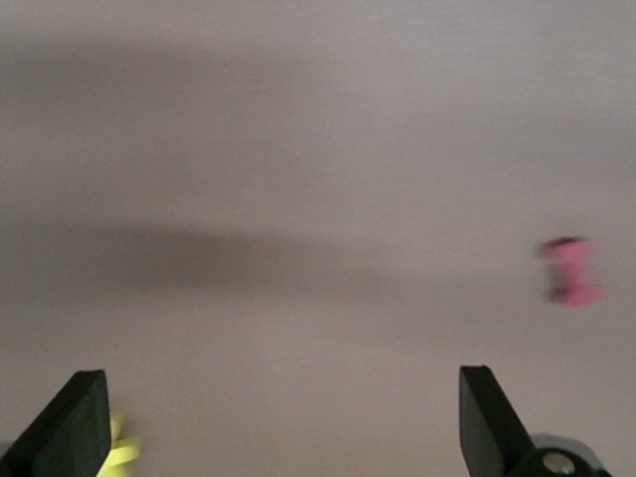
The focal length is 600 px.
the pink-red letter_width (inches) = 0.8
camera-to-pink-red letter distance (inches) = 11.2
